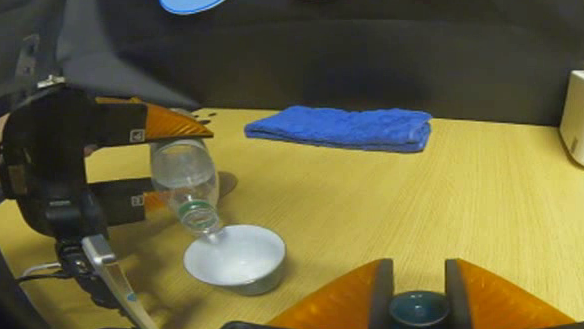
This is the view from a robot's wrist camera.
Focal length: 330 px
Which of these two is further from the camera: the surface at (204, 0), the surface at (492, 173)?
The surface at (204, 0).
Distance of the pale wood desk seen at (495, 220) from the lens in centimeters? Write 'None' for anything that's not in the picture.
28.7 centimeters.
